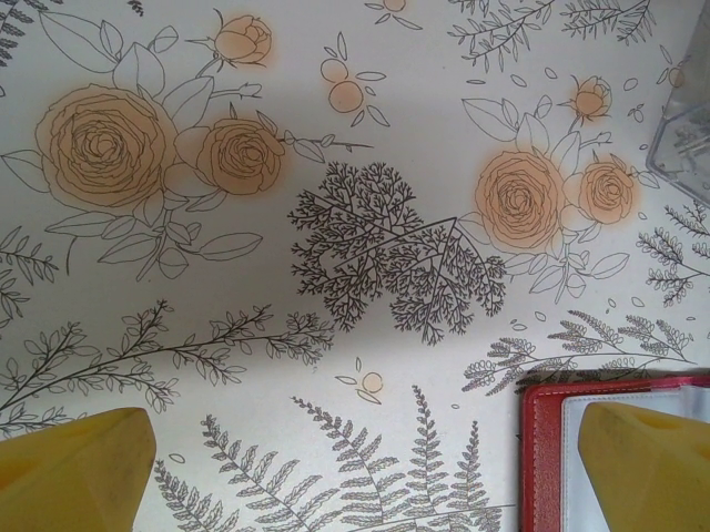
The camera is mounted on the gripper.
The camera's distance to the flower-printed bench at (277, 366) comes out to 146 mm.
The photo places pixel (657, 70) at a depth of 187 mm.
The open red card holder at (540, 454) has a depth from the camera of 161 mm.
